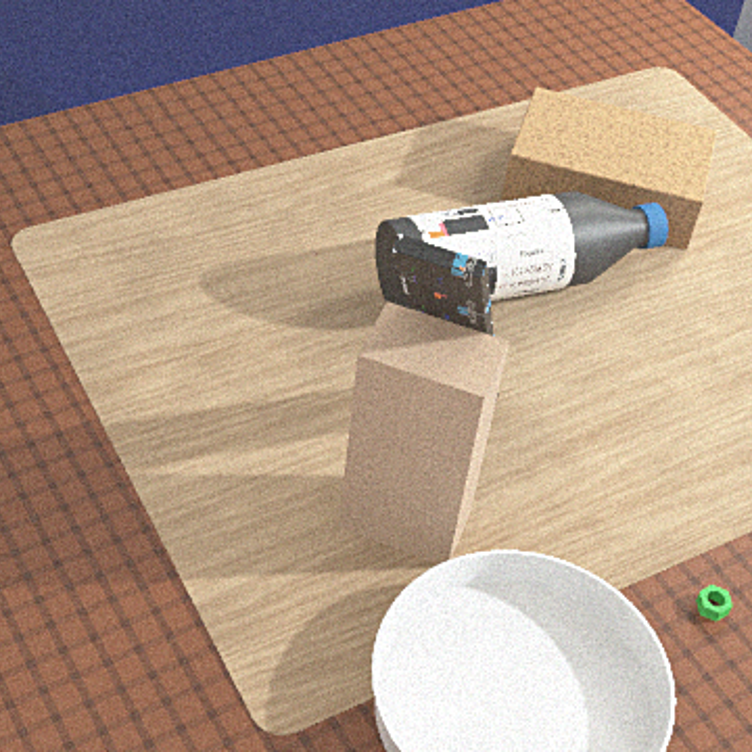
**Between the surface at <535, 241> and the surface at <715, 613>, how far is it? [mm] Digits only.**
258

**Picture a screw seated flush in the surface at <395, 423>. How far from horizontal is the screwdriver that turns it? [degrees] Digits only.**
0

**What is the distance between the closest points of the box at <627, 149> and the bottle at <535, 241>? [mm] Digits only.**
8

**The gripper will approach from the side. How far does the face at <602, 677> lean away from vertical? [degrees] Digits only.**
90

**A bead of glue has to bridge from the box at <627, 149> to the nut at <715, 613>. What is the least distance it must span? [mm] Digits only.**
287

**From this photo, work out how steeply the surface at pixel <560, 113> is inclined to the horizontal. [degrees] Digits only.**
0

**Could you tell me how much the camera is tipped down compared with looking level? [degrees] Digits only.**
47

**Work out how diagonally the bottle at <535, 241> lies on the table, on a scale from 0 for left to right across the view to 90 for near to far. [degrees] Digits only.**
19

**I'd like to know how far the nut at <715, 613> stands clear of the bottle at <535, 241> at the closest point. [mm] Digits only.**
228

